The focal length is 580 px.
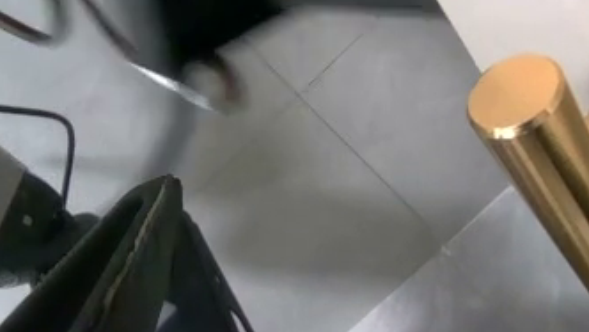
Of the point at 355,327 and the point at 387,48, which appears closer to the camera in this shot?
the point at 387,48

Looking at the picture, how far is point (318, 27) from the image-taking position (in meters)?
0.63

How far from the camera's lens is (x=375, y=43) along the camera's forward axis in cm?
65.2

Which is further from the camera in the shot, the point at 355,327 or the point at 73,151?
the point at 355,327

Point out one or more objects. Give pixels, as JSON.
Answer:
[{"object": "handle", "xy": [577, 194]}]

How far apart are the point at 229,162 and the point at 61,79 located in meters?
0.20

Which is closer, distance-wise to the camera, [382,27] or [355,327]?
[382,27]

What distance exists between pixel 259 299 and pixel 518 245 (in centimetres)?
39.2

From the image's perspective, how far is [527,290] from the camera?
2.585ft

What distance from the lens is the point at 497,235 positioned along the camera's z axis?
2.817ft

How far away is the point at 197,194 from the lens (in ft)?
2.38

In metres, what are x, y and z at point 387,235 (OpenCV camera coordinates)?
(0.138, 0.102, 0.845)

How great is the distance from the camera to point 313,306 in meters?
0.90

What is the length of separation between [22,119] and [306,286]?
1.439ft

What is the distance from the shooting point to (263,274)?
835 millimetres

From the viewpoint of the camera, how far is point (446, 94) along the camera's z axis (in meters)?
0.72

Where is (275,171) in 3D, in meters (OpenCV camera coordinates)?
(-0.021, 0.007, 0.728)

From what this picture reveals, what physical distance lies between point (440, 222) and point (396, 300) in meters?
0.16
